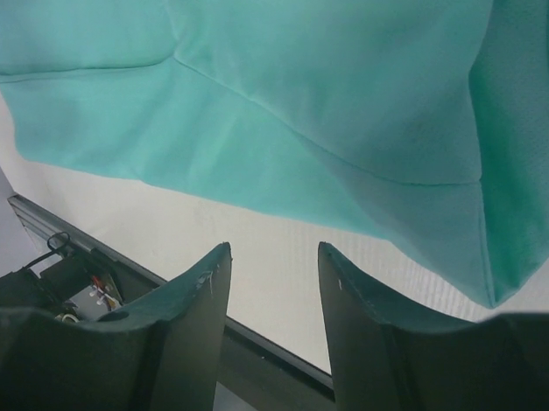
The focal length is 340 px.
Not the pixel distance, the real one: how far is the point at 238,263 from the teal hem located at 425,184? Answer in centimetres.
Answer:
19.8
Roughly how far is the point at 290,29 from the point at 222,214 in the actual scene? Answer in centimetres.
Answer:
15.6
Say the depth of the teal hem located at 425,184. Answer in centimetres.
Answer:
13.4
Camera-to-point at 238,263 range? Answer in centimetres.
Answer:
29.9
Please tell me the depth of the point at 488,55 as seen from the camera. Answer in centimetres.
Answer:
12.1
